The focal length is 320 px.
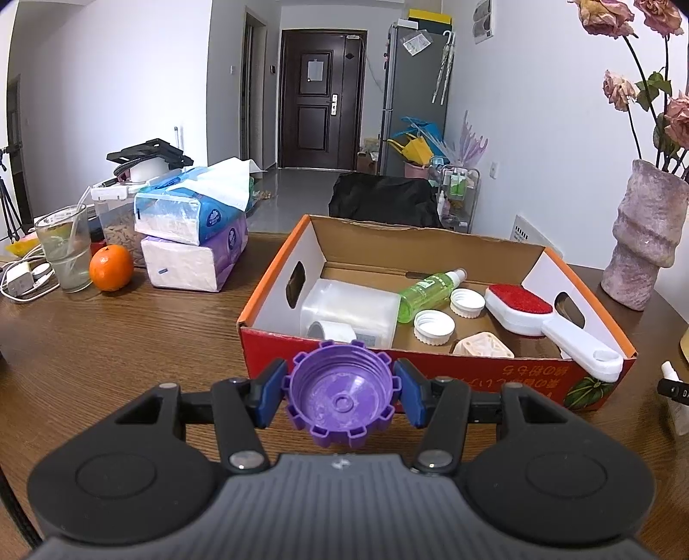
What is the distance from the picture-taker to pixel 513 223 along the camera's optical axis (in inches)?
53.66

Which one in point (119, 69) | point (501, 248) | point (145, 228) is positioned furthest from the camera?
point (119, 69)

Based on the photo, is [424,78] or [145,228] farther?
[424,78]

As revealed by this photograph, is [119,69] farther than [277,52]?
No

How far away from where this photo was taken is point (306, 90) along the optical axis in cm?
389.2

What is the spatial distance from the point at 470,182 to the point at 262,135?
2.827 m

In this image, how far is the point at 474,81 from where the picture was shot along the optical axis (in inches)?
70.34

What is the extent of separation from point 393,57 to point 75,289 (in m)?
2.886

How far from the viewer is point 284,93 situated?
3906mm

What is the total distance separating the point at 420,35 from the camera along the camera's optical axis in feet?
6.897

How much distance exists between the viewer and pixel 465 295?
1.179 feet

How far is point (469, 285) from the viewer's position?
413mm

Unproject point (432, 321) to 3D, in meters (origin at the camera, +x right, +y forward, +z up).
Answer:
(0.090, 0.315, -0.035)

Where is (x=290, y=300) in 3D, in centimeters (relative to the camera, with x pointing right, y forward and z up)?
(-4.8, 29.2, -1.2)

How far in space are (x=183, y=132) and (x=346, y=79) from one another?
2.635m

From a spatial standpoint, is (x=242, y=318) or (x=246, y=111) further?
(x=246, y=111)

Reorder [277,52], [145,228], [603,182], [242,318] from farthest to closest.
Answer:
[277,52] → [603,182] → [145,228] → [242,318]

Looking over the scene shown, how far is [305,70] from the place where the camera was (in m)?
3.730

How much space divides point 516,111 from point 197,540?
1783 millimetres

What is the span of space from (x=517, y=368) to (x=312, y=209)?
289.0 cm

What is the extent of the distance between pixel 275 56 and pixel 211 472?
4742 mm

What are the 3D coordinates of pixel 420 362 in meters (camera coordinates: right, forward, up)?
(0.050, 0.201, -0.048)

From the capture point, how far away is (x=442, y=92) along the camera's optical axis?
2390mm
